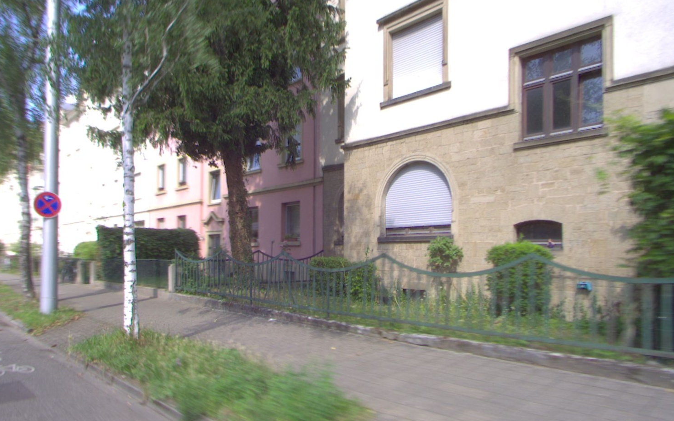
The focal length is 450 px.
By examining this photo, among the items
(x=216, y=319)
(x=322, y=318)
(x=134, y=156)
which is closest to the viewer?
(x=134, y=156)

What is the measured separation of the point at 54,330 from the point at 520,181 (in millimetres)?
10143

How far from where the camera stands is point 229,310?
1054 centimetres

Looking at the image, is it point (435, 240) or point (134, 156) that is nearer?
point (134, 156)

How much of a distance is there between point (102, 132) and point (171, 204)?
51.8ft

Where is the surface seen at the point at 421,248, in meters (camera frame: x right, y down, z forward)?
(2.16, 0.95, 11.62)

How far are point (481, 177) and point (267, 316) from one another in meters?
5.75

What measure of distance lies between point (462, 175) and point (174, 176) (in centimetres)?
2006

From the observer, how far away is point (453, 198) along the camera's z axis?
436 inches

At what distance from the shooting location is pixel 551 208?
31.1 ft

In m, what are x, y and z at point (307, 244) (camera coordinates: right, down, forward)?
(-1.18, 1.30, 17.71)

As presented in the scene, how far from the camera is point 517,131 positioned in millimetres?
10136

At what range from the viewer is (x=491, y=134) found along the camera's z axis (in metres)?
10.5

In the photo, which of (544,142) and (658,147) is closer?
(658,147)

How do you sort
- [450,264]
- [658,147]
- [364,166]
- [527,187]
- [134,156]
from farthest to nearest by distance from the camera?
[364,166] → [450,264] → [527,187] → [134,156] → [658,147]

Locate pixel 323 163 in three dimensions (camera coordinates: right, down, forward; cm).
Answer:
(-52, -171, 1733)

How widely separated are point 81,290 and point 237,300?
8523mm

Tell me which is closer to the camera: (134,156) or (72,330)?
(134,156)

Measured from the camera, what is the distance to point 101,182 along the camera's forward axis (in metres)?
35.7

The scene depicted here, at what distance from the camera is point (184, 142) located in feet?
34.4

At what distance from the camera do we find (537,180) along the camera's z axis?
9.74m

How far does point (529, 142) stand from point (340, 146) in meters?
8.03

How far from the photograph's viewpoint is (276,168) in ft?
63.7
